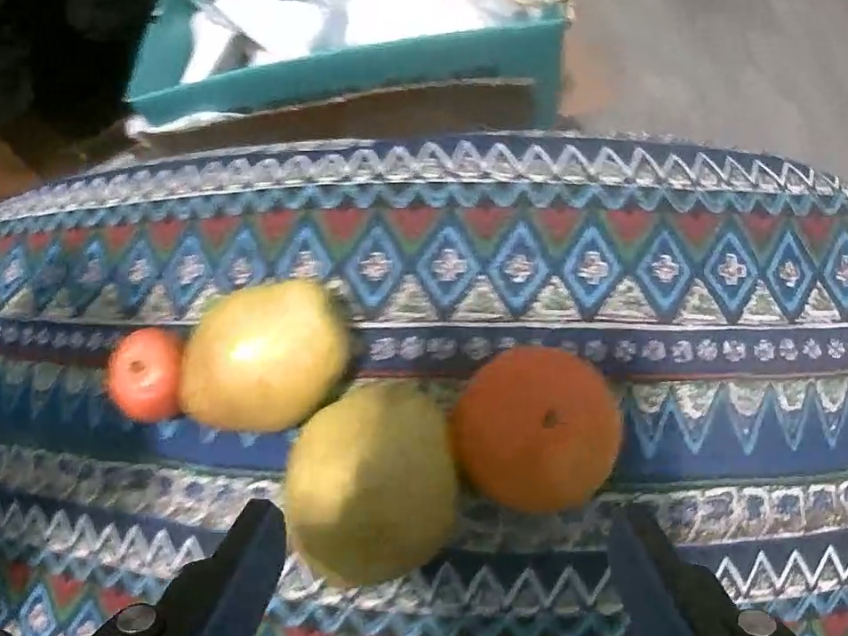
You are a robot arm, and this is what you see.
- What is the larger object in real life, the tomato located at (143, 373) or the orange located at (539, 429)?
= orange
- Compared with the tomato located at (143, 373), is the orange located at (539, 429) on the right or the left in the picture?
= right
